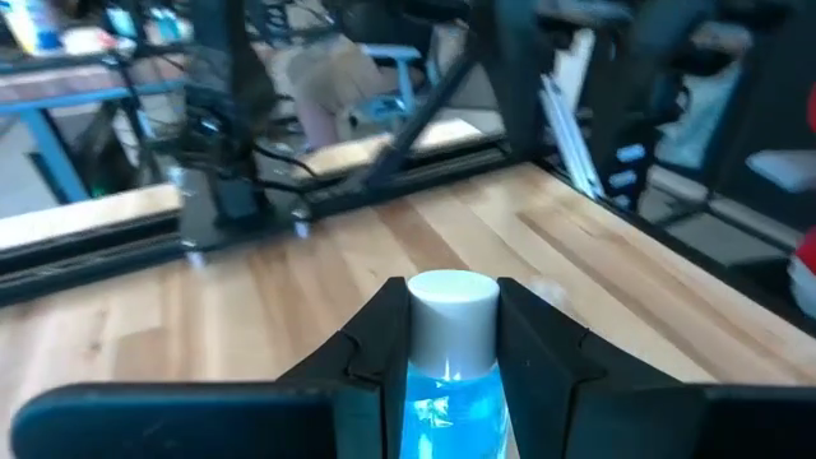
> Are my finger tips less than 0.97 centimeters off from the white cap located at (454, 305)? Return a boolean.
False
